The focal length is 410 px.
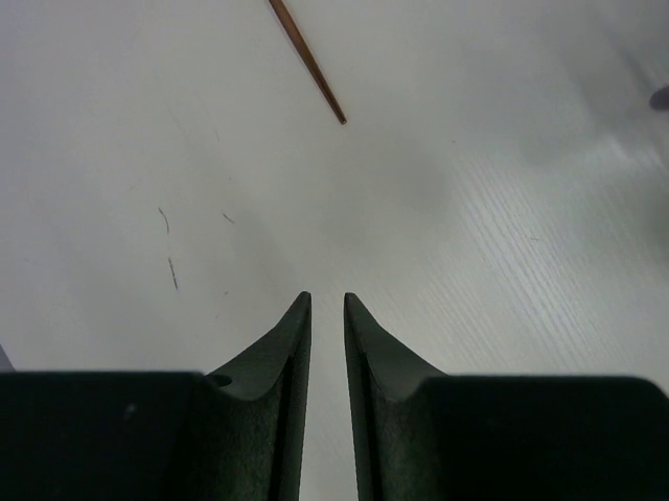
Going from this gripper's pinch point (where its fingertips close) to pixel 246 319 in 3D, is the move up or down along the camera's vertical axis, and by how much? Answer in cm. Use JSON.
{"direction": "down", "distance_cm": 3.1}

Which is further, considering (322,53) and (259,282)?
(259,282)

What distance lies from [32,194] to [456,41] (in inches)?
13.63

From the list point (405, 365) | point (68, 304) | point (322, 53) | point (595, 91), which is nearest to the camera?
point (405, 365)

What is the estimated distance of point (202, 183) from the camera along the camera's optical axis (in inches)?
11.66

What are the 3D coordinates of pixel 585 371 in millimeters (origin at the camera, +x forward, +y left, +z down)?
(247, -152, 72)

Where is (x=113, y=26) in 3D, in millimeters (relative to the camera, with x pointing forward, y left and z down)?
(299, 164, -167)

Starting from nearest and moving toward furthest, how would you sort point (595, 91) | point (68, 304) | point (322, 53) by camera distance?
point (595, 91) → point (322, 53) → point (68, 304)

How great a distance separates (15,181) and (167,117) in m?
0.158

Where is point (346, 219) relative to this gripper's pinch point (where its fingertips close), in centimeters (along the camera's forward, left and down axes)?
(12.3, -1.1, -4.0)

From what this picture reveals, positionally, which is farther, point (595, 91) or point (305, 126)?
point (305, 126)

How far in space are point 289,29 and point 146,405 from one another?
0.916ft

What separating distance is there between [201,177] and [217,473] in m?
0.279

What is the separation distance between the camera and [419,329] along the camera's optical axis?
269 mm

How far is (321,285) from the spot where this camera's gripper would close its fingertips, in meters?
0.134

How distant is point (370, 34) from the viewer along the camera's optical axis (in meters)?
0.253

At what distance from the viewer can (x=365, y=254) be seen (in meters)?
0.272

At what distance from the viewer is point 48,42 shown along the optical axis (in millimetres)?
315

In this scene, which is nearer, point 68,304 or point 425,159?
point 425,159

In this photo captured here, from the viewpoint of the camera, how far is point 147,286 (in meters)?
0.319

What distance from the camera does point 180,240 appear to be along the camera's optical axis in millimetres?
307

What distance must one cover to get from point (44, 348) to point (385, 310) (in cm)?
30.3

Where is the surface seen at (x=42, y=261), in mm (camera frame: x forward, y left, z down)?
(344, 248, 7)

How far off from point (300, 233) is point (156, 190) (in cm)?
11.8

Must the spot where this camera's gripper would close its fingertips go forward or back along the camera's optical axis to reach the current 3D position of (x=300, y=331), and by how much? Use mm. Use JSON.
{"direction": "back", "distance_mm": 40}

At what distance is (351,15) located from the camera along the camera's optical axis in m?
0.255

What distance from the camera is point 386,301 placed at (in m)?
0.273
